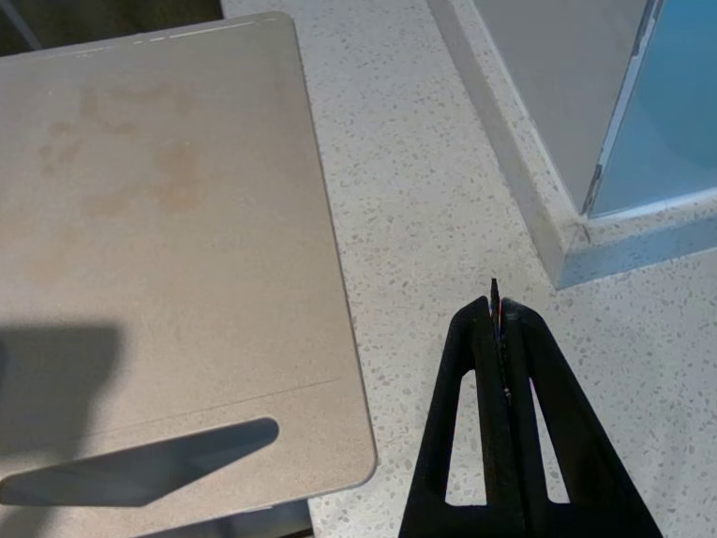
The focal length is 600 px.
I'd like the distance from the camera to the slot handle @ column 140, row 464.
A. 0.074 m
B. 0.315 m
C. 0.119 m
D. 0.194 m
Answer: B. 0.315 m
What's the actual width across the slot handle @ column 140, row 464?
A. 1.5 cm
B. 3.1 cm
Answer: B. 3.1 cm
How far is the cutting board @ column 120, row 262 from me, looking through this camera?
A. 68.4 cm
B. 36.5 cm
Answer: B. 36.5 cm
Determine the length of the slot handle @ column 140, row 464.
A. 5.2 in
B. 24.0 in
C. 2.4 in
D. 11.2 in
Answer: A. 5.2 in
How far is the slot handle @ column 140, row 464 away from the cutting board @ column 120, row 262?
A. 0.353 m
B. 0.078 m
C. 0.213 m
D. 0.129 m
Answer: D. 0.129 m
